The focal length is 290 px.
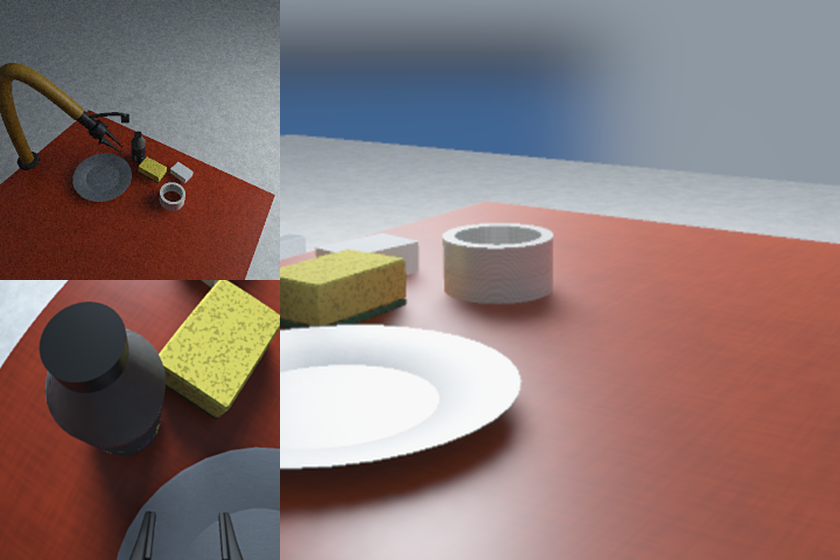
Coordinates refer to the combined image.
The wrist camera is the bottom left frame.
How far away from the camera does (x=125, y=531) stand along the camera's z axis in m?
0.228

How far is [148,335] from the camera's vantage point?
258 millimetres

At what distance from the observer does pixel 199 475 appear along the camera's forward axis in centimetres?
21.9

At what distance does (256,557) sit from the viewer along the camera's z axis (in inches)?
8.45

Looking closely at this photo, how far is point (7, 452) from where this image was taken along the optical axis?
9.64 inches

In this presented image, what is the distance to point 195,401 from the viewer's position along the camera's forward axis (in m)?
0.230

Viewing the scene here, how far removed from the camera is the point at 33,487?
0.238m
